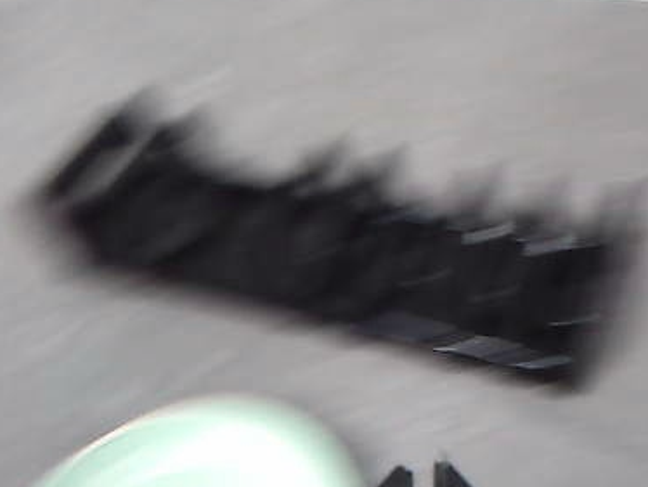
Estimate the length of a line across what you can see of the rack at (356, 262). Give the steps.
True size ≈ 41.4 cm
Edges: (59, 166), (623, 298)
Size in the image = √((623 - 59)² + (298 - 166)²) = 579 px
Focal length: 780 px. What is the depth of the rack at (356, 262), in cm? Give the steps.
Depth = focal length × true size / size in the image = 780 × 41.4 / 579 = 55.8 cm
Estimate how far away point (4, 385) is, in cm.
53.4
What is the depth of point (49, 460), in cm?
49.4
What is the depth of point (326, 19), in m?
0.769
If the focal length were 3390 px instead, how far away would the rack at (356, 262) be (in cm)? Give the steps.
Depth = focal length × true size / size in the image = 3390 × 41.4 / 579 = 242.4 cm
